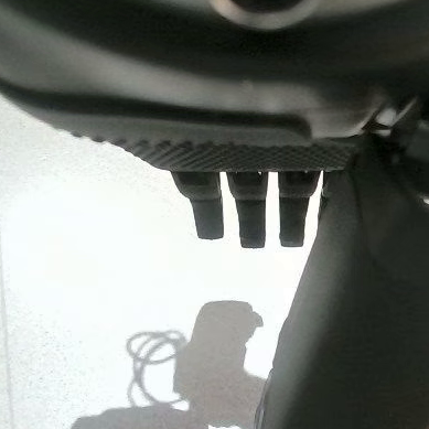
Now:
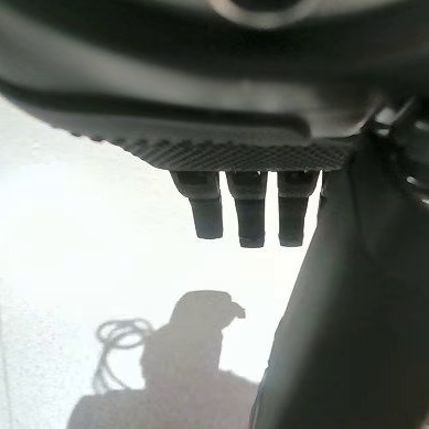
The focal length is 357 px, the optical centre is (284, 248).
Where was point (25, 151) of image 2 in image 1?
[35, 162]
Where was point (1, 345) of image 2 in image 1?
[6, 357]
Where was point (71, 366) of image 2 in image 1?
[75, 378]
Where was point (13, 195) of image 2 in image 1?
[22, 206]
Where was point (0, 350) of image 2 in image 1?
[4, 361]
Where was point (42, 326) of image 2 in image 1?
[47, 337]
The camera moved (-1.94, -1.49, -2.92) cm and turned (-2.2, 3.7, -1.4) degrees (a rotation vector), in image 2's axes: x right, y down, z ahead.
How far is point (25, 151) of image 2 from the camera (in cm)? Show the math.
Match in image 1: (35, 162)
Lens distortion: small
Corrected for the turn = (35, 162) rotated by (2.2, -3.7, 1.4) degrees = (-1, 136)
Disparity in x = -1 − 25 = -26 px
Pixels from centre = -1 − 284 = -285 px
Depth = (focal length × move right − pixels from centre × move ahead) / disparity = (357 × (-1.94) − (-285) × (-2.92)) / (-26) = (-692.58 − 832.2) / (-26) = -1524.78 / (-26) = 58.6 cm
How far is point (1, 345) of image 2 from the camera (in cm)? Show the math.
Match in image 1: (6, 357)
Lens distortion: small
Corrected for the turn = (6, 357) rotated by (2.2, -3.7, 1.4) degrees = (-32, 340)
Disparity in x = -32 − 1 = -33 px
Pixels from centre = -32 − 284 = -316 px
Depth = (focal length × move right − pixels from centre × move ahead) / disparity = (357 × (-1.94) − (-316) × (-2.92)) / (-33) = (-692.58 − 922.72) / (-33) = -1615.3 / (-33) = 48.9 cm
